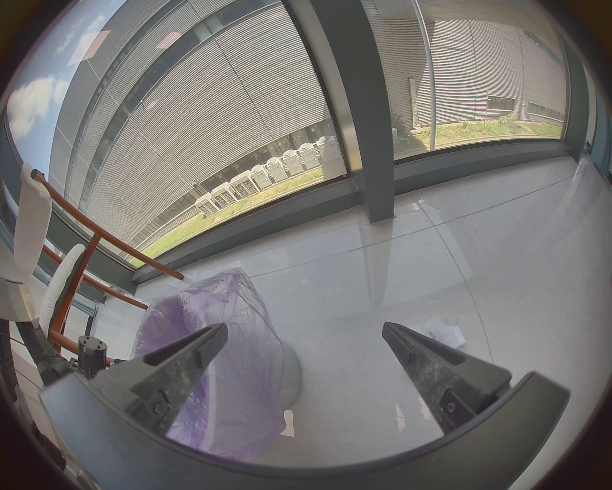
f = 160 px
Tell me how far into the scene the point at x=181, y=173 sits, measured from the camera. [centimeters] The point at x=181, y=173 appears at a camera distance of 41.6 cm.
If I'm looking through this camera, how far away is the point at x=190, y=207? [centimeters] The estimated depth of the point at x=190, y=207 from the camera is 52.4 cm.
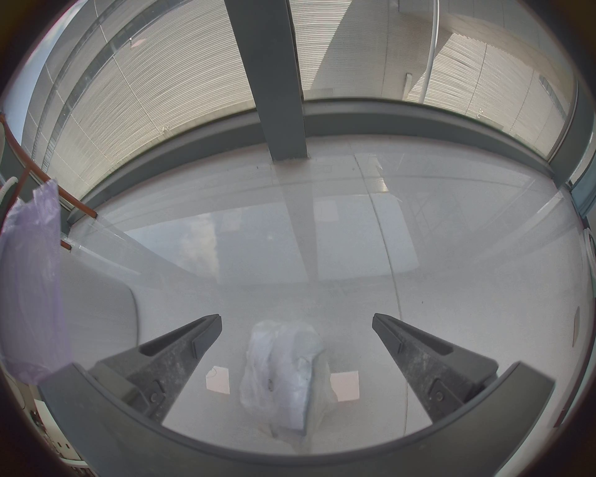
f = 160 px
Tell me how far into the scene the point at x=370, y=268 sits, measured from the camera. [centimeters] The point at x=370, y=268 appears at a camera distance of 16.6 cm.
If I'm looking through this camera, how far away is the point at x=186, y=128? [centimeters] The estimated depth of the point at x=186, y=128 from the camera is 31.2 cm.
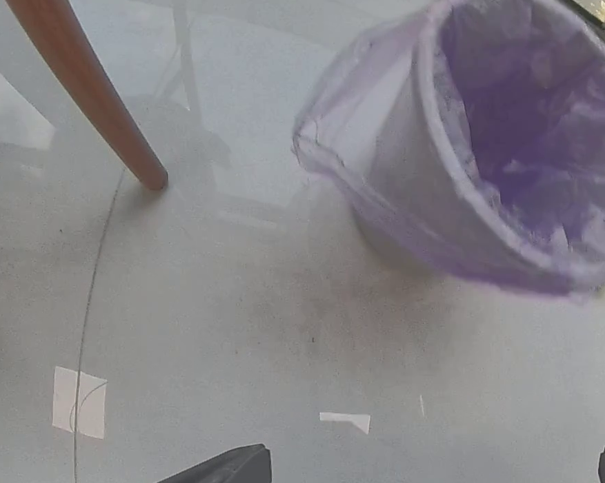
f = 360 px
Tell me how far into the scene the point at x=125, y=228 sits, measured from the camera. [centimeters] The point at x=125, y=228 appears at a camera distance of 37.9 cm.
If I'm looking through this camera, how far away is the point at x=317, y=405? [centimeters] The estimated depth of the point at x=317, y=405 from the camera is 36.6 cm.
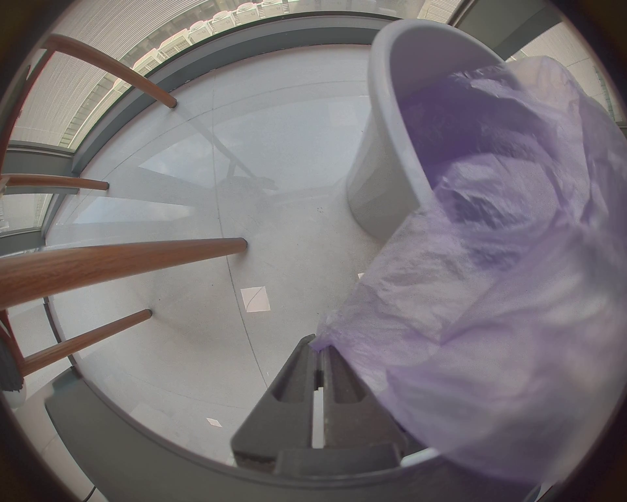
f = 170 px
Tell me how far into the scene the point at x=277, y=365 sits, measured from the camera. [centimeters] The point at x=277, y=365 appears at a camera distance of 34.3 cm.
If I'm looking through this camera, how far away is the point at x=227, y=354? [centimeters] The estimated depth of the point at x=227, y=354 from the camera is 34.5 cm.
